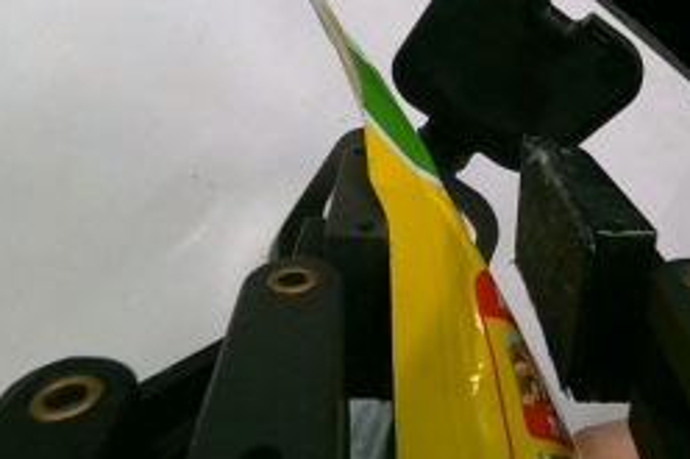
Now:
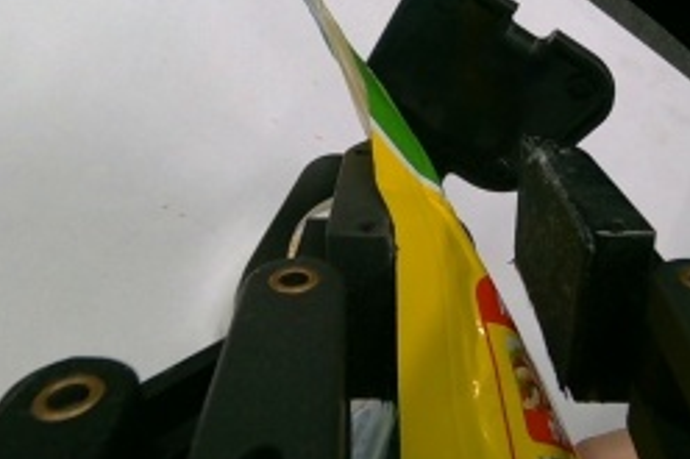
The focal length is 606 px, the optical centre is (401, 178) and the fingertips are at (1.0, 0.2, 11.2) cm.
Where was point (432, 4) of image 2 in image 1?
out of view
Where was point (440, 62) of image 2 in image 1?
[478, 41]
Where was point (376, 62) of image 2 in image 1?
[414, 40]
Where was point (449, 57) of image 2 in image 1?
[487, 36]
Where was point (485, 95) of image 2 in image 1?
[518, 75]
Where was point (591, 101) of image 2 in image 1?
[619, 84]
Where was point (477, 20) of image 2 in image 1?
[516, 1]
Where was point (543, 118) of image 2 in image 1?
[570, 100]
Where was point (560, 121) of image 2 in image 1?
[587, 103]
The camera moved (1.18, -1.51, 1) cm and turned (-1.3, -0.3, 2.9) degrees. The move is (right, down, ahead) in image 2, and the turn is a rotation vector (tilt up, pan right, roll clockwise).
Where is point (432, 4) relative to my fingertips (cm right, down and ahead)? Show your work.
In image 1: out of view, so can't triangulate
Depth ≈ 18.0 cm
Right of the camera = (x − centre x) × depth ÷ focal length = (432 − 401) × 18.0 ÷ 606 = 0.9 cm
Down from the camera = (y − centre y) × depth ÷ focal length = (4 − 178) × 18.0 ÷ 606 = -5.2 cm
Offset = (right, down, depth) − fingertips = (0.9, -5.2, 18.0) − (1.0, 0.2, 11.2) = (-0.1, -5.4, 6.8) cm
If I closed now, would that point be between the fingertips? no
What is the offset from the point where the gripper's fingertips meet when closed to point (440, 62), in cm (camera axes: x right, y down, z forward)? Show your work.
In image 1: (478, 41)
Lens distortion: small
With the camera's turn undone = (478, 41) rotated by (1.3, 0.3, -2.9) degrees = (474, 23)
Parallax in y = 23 − 62 = -39 px
Pixels from centre = 23 − 178 = -155 px
Depth = (focal length × move down − pixels from centre × move ahead) ÷ parallax = (606 × (-1.51) − (-155) × 1) ÷ (-39) = (-915.06 − (-155)) ÷ (-39) = -760.06 ÷ (-39) = 19.5 cm
Right of the camera = (x − centre x) × depth ÷ focal length = (440 − 401) × 19.5 ÷ 606 = 1.3 cm
Down from the camera = (y − centre y) × depth ÷ focal length = (62 − 178) × 19.5 ÷ 606 = -3.7 cm
Offset = (right, down, depth) − fingertips = (1.3, -3.7, 19.5) − (1.0, 0.2, 11.2) = (0.3, -3.9, 8.3) cm
If I closed now, would that point be between the fingertips? no
